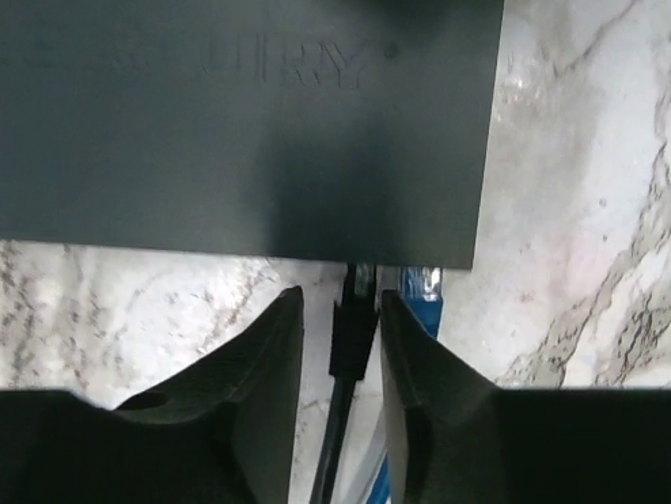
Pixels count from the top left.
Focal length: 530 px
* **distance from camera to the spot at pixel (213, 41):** 4.9 inches
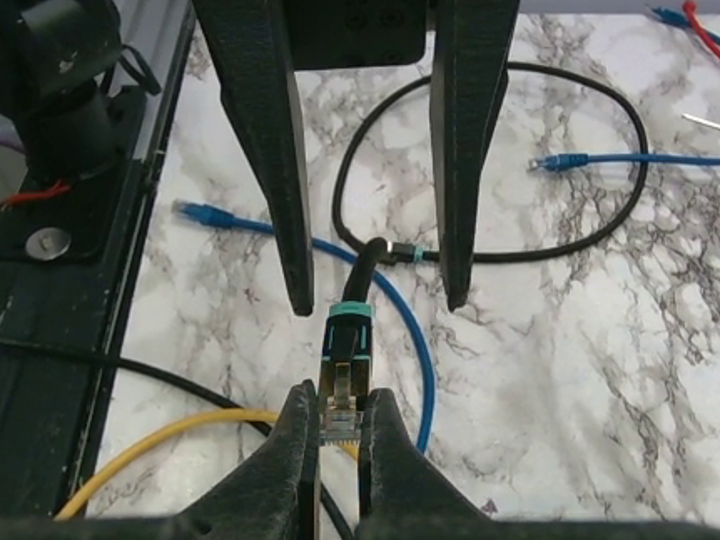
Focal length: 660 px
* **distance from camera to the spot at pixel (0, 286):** 16.9 inches
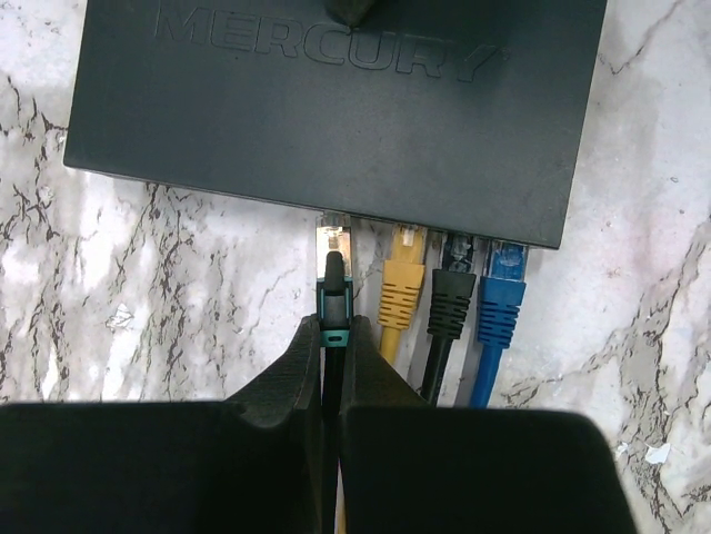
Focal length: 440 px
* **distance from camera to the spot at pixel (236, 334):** 6.4 inches
